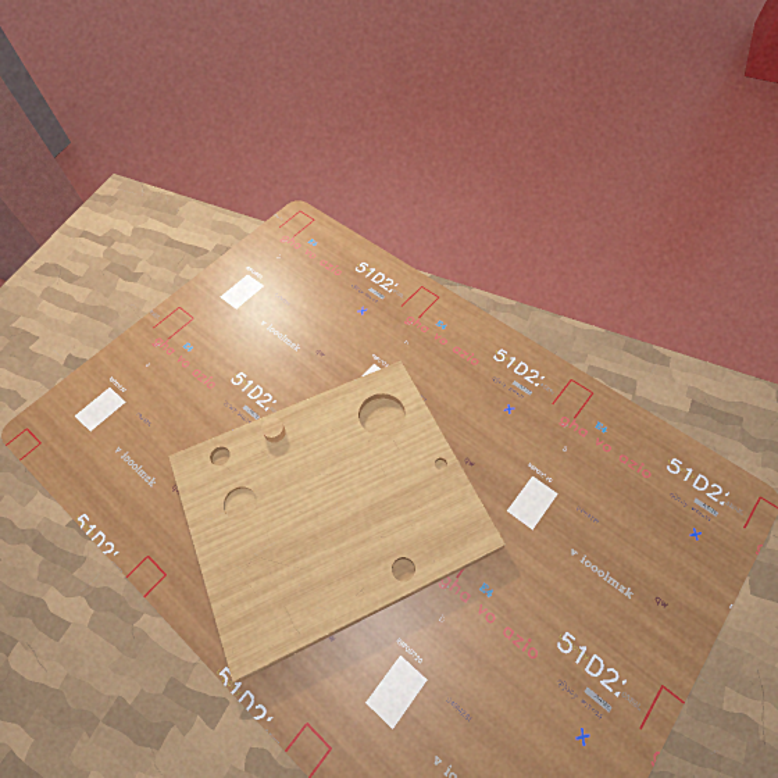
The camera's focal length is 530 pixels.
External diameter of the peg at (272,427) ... 17 millimeters
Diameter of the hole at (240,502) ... 25 millimeters
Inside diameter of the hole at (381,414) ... 38 millimeters
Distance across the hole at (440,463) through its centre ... 10 millimeters
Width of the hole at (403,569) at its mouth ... 16 millimeters
